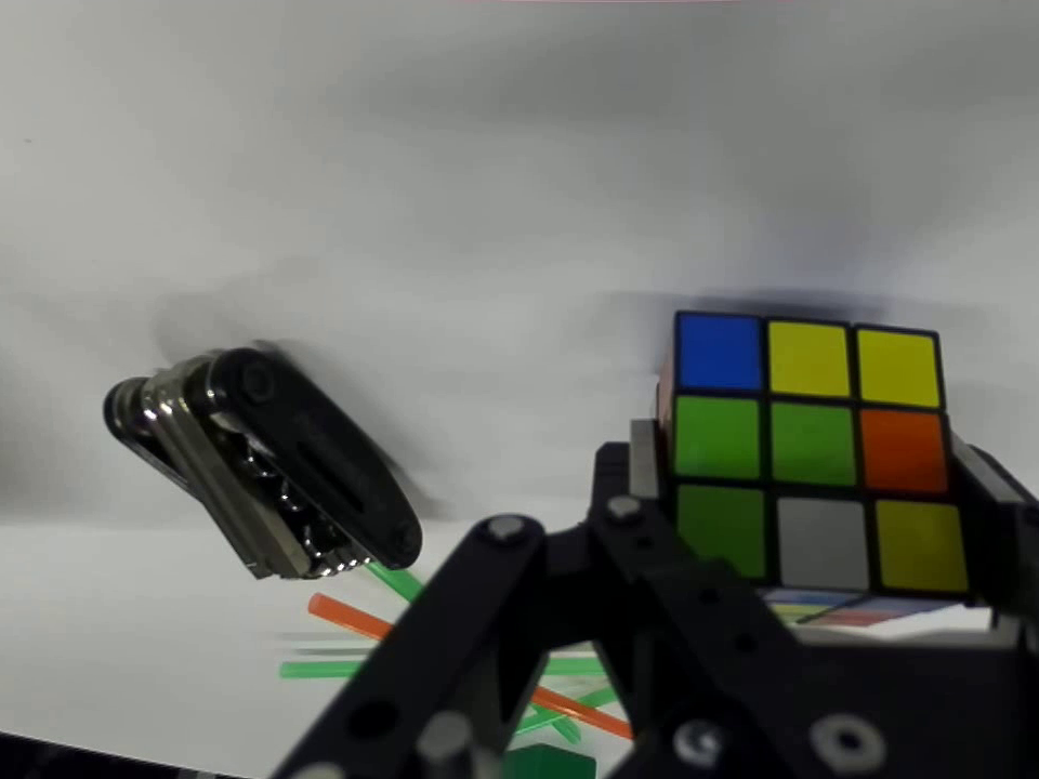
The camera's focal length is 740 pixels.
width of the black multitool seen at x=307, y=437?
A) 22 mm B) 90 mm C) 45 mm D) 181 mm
C
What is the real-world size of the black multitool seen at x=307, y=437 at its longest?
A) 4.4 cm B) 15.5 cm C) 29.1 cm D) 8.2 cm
D
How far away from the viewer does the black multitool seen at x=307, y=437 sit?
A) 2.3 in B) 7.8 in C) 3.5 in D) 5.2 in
B
